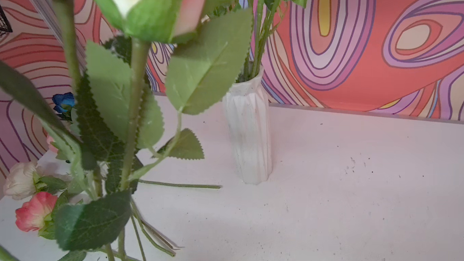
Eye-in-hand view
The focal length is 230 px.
**Moving from the pink rose at (34, 210) to the faceted white vase, does the horizontal pixel coordinate increase?
A) yes
B) no**
A)

**A box must be placed so both the pink rose at (34, 210) and the faceted white vase are to its right in the image. Which one should it sit just beside, the faceted white vase or the pink rose at (34, 210)?
A) the pink rose
B) the faceted white vase**
A)

